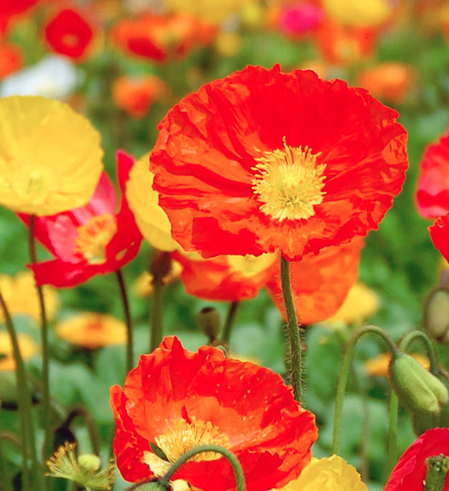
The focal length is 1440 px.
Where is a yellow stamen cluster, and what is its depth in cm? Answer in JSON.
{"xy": [289, 182], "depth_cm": 46.0}
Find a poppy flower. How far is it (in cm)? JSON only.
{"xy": [276, 164], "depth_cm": 46.7}
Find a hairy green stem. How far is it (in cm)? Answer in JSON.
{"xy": [45, 347], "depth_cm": 54.0}
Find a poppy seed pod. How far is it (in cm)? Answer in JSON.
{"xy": [417, 386], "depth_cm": 45.8}
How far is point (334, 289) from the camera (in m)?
0.55
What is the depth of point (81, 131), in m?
0.54
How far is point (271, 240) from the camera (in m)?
0.44
